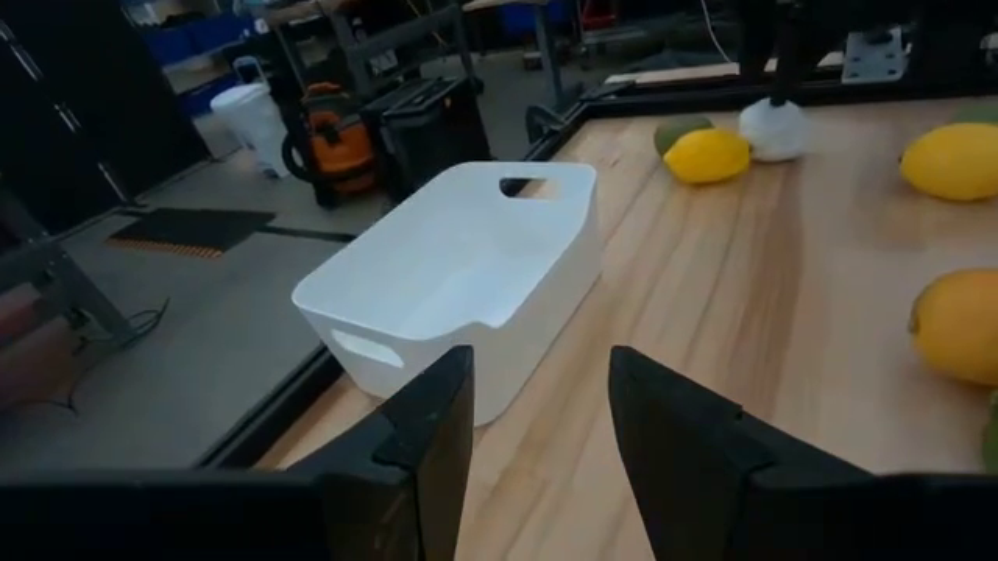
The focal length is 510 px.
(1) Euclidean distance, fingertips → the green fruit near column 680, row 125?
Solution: 438 millimetres
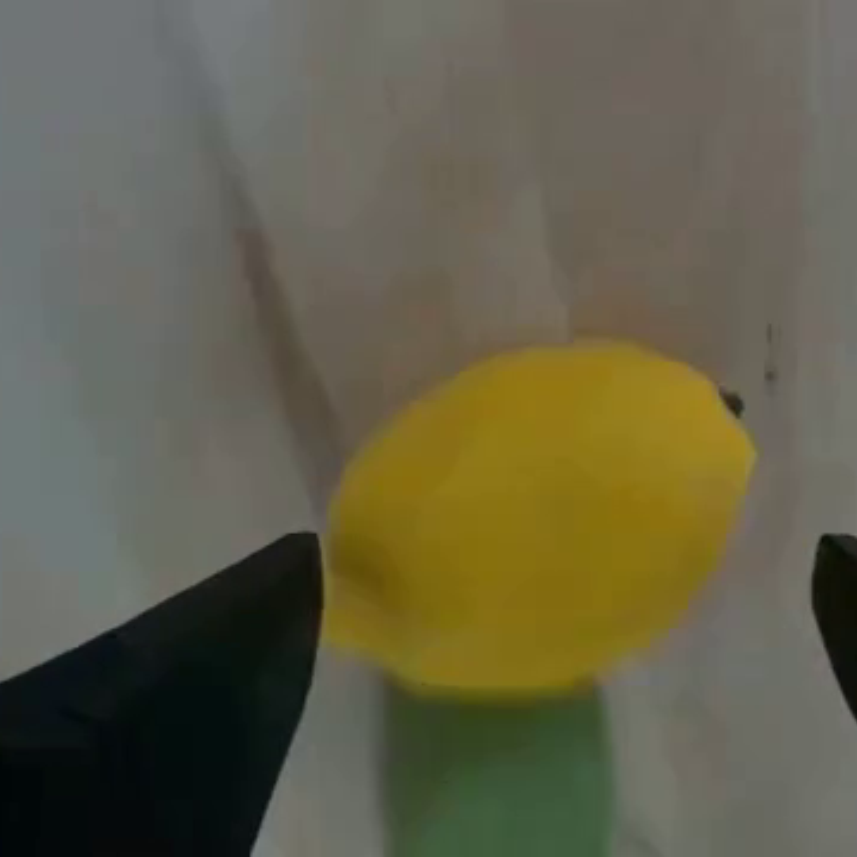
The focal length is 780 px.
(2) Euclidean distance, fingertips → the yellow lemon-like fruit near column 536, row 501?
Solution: 15 millimetres
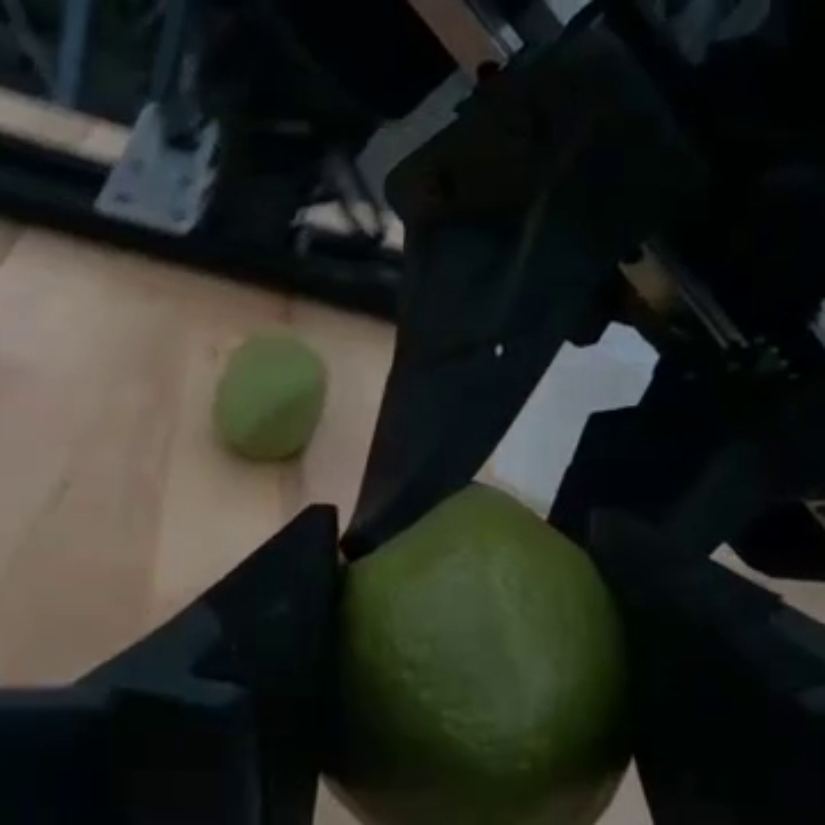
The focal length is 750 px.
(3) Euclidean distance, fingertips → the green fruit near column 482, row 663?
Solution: 30 millimetres
